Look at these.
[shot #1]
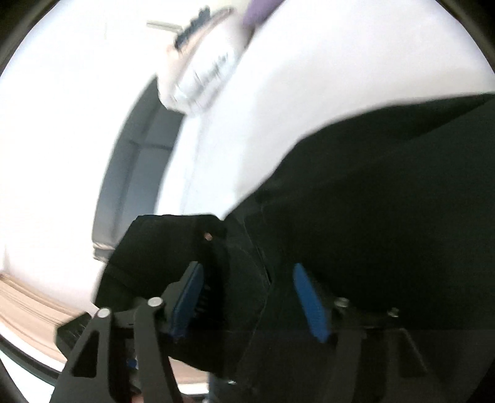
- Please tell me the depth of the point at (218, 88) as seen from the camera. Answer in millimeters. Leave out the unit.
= 925
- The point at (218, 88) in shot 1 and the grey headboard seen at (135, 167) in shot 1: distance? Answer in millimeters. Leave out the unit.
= 964
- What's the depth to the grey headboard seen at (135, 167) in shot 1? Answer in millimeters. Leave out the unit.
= 1385
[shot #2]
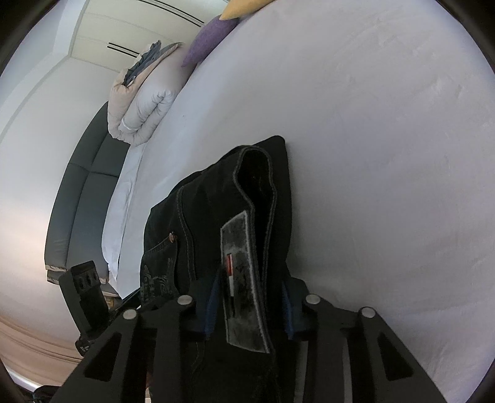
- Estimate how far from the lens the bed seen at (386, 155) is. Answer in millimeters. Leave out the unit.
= 75
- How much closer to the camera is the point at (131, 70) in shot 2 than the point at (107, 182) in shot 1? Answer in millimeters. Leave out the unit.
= 448
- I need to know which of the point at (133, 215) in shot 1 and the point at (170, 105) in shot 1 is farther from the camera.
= point at (133, 215) in shot 1
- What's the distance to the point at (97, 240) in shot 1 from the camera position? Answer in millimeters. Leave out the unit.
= 1173
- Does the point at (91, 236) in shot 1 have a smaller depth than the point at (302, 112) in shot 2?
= no
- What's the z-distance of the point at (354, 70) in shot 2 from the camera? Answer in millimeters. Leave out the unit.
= 96
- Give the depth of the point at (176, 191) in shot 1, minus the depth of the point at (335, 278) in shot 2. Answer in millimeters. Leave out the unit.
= 1050
